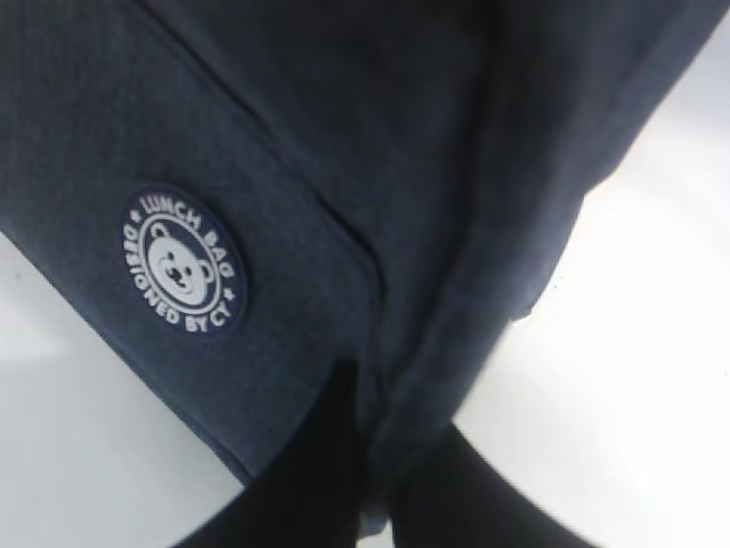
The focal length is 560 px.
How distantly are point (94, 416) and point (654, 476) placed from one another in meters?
0.218

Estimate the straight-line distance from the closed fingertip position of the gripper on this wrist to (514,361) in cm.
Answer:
13.2

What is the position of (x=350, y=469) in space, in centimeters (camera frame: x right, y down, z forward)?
(-0.2, 3.0, 7.9)

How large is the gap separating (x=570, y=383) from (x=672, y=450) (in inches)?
1.86

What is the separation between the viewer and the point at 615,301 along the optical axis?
25.1 centimetres

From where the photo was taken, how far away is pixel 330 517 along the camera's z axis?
0.218ft

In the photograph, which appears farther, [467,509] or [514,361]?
[514,361]

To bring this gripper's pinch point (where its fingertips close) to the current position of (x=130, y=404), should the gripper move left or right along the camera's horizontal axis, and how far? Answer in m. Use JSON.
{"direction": "left", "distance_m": 0.091}

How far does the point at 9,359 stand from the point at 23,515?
0.056 m

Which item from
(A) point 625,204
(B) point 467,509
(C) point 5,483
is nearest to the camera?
(B) point 467,509

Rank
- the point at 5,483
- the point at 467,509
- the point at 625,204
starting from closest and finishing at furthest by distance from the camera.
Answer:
the point at 467,509 < the point at 5,483 < the point at 625,204

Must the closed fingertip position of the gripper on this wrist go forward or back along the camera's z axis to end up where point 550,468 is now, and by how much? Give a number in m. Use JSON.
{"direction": "forward", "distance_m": 0.103}

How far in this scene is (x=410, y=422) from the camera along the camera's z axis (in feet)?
0.299

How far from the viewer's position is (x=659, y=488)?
0.225m

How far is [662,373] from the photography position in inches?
9.49

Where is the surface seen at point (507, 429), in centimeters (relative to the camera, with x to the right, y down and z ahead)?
(5.7, 7.0, 22.6)

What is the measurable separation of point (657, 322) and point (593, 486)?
0.077 m

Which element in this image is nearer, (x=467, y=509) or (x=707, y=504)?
(x=467, y=509)

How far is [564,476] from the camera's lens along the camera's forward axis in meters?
0.223

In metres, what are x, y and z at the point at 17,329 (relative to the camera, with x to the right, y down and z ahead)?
(-0.133, 0.028, 0.217)

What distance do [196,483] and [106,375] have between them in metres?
0.053

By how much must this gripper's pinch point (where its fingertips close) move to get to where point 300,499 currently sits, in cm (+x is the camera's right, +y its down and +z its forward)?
(-1.1, -0.5, -4.9)

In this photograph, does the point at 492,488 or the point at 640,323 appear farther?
the point at 640,323

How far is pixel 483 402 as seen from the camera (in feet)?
0.753

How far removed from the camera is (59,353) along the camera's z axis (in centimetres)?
21.5

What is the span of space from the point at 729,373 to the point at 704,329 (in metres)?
0.021

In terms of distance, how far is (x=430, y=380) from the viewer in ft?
0.327
